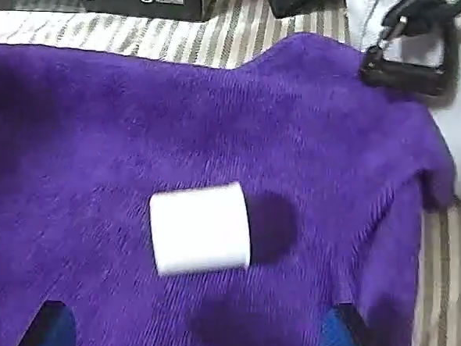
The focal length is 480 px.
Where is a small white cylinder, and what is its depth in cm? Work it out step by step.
Position in the image: (199, 229)
Edge pixels: (151, 237), (248, 224)
Apparent size = √((248 - 151)² + (237 - 224)²) = 98 px
Physical size ≈ 3.2 cm
Depth = focal length · physical size / apparent size = 480 · 3.2 / 98 = 15.7 cm
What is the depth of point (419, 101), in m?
0.157
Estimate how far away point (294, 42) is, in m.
0.191
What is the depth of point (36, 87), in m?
0.201
